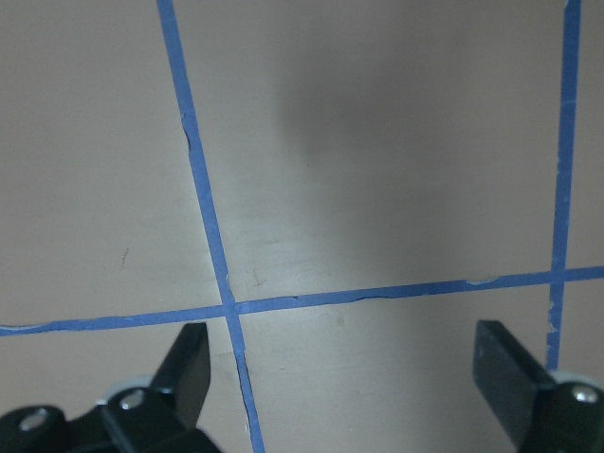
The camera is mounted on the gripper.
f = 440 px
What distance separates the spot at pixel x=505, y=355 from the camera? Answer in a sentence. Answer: The distance from the camera to the spot at pixel x=505, y=355 comes out to 120 mm.
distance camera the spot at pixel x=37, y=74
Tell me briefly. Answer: The spot at pixel x=37, y=74 sits 284 mm from the camera.
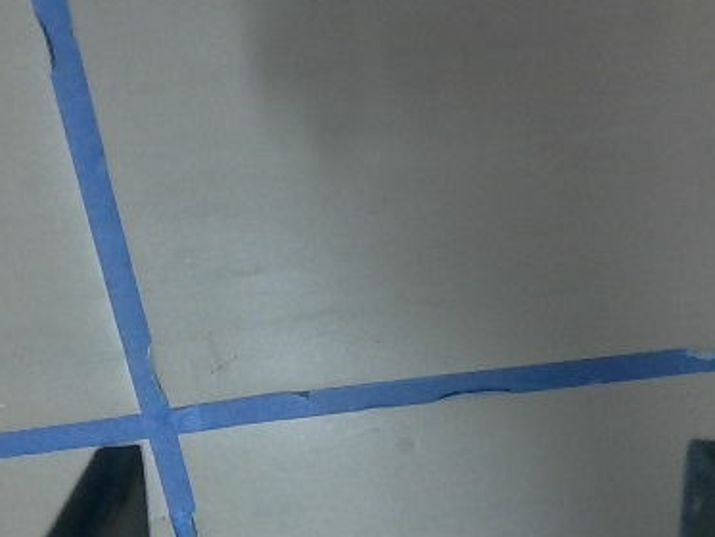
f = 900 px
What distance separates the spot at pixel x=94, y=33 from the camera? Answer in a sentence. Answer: The distance from the camera to the spot at pixel x=94, y=33 comes out to 255 mm.
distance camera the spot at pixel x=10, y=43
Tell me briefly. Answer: The spot at pixel x=10, y=43 sits 256 mm from the camera.
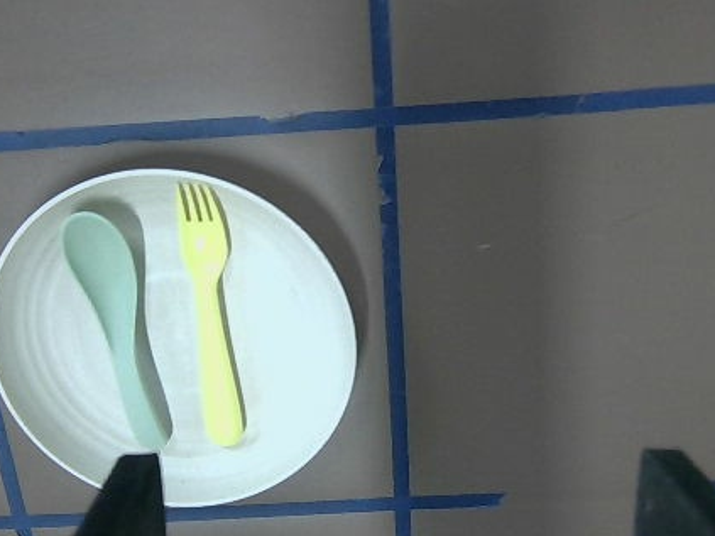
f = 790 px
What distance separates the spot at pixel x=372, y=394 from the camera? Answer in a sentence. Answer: The distance from the camera to the spot at pixel x=372, y=394 comes out to 459 mm.
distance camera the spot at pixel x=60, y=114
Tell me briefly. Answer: The spot at pixel x=60, y=114 sits 403 mm from the camera.
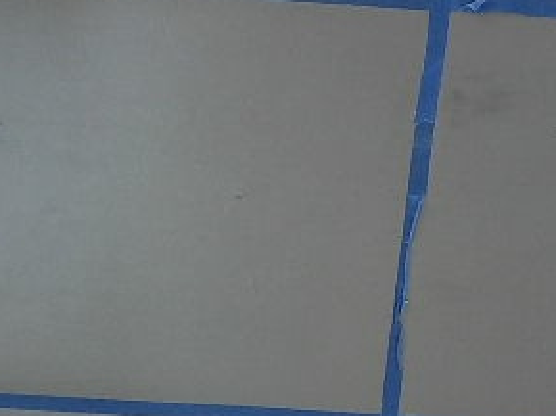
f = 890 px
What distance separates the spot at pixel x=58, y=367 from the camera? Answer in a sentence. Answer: The distance from the camera to the spot at pixel x=58, y=367 comes out to 500 mm.
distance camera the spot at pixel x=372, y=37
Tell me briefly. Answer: The spot at pixel x=372, y=37 sits 433 mm from the camera.
